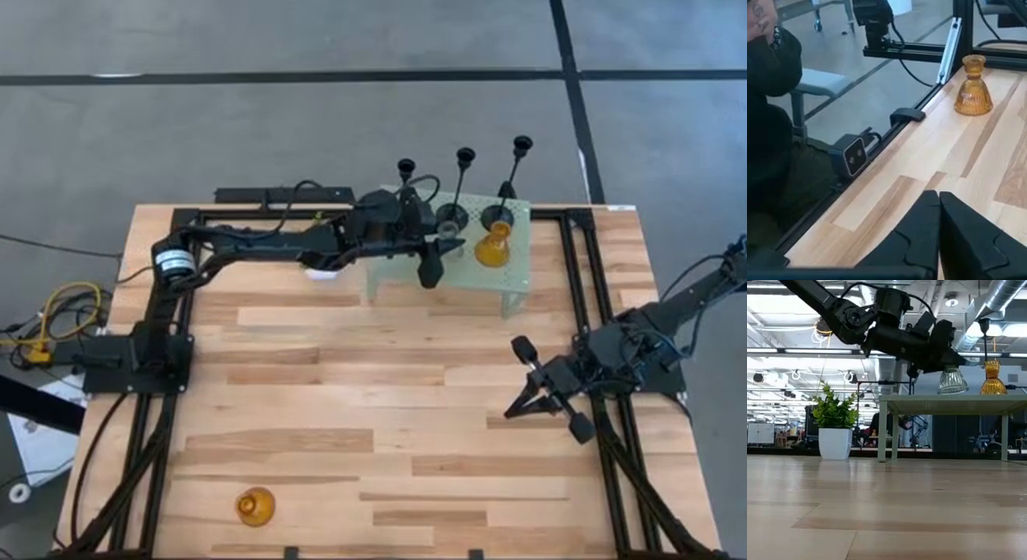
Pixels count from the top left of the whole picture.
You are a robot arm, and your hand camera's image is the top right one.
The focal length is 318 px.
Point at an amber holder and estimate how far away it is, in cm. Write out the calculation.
Location: (972, 86)
Edges: (973, 55), (973, 115)
Apparent size = 115 − 55 = 60 px
Real size ≈ 10.2 cm
Distance = focal length × real size ÷ apparent size = 318 × 10.2 ÷ 60 = 54.1 cm
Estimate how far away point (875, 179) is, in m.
0.44
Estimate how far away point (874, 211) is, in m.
0.39
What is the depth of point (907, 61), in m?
0.87
